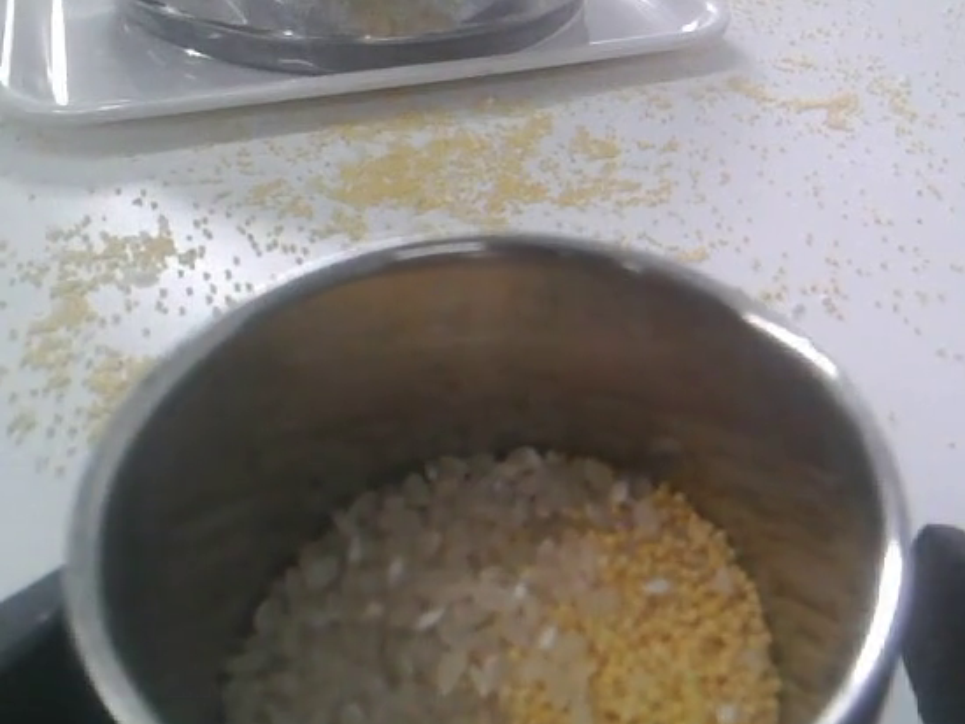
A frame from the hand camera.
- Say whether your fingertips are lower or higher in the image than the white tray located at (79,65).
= lower
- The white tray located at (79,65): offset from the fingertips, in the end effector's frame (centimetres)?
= 15.8 to the left / 6.0 up / 20.8 forward
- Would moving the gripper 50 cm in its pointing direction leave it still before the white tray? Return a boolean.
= false
